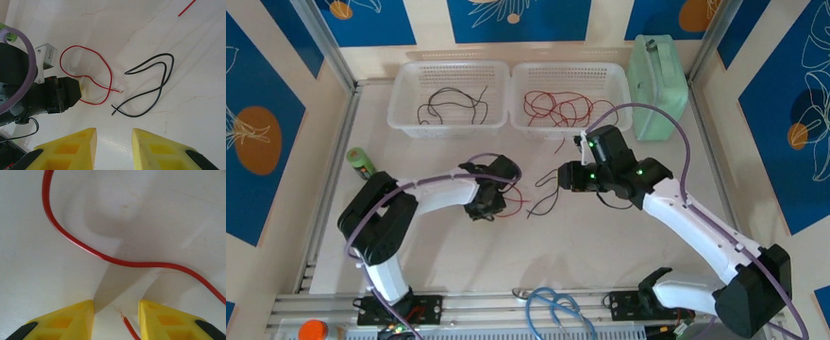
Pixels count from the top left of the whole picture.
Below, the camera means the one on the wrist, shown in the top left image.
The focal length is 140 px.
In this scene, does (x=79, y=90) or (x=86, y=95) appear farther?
(x=86, y=95)

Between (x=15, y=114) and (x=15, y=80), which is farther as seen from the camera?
(x=15, y=114)

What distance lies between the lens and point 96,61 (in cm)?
32.1

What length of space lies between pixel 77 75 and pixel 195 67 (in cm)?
25.2

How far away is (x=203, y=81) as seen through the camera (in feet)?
0.718

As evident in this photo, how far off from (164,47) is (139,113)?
129 mm

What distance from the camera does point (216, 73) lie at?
8.35 inches

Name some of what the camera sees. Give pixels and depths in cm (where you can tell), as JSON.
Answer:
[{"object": "white table", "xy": [197, 53], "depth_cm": 22.7}, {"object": "thin black cable", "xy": [155, 90]}]

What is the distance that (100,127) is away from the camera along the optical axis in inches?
11.71

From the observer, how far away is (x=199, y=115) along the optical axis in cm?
21.7

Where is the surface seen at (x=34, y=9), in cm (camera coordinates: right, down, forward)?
(-26.3, -25.5, 46.3)

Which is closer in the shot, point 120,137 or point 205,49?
point 205,49

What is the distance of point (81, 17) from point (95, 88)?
193mm

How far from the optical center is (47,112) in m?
0.249

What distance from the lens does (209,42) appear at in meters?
0.221

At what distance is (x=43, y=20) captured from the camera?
43.1 cm

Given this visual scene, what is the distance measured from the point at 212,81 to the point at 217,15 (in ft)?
0.352

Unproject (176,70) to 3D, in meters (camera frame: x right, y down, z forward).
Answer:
(0.112, -0.024, 0.239)
